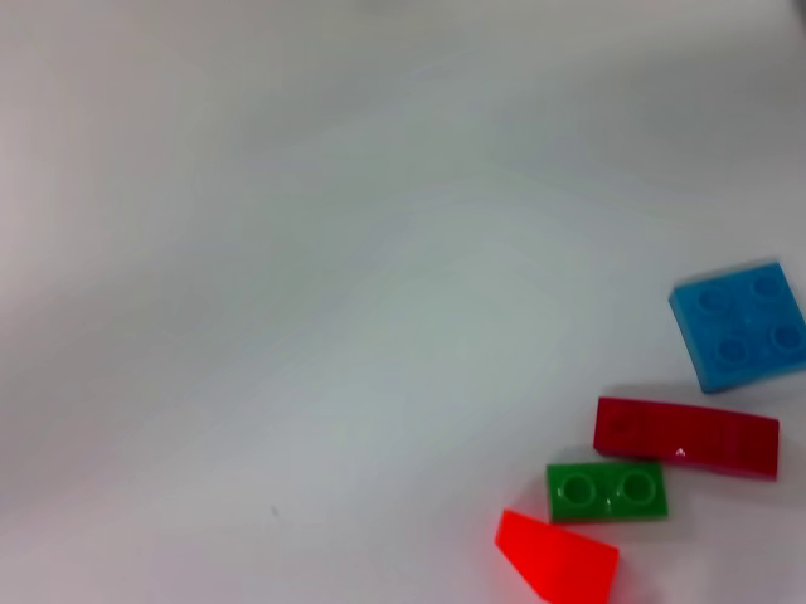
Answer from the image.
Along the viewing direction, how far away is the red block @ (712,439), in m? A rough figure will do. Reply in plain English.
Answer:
Along the camera's viewing axis, the red block @ (712,439) is 0.21 m out.
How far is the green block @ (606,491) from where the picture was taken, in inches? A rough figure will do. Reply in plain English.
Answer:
Looking through the camera, the green block @ (606,491) is about 8 in away.
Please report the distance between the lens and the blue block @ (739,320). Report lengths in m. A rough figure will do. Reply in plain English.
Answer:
The z-distance from the camera to the blue block @ (739,320) is 0.22 m.
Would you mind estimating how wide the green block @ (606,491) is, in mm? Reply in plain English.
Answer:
Edge to edge, the green block @ (606,491) spans 16 mm.
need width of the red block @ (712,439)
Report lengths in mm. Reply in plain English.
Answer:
Width-wise, the red block @ (712,439) comes in at 16 mm.
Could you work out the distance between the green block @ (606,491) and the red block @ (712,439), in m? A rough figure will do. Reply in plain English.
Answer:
Measured point to point, the green block @ (606,491) and the red block @ (712,439) are 0.03 m apart.
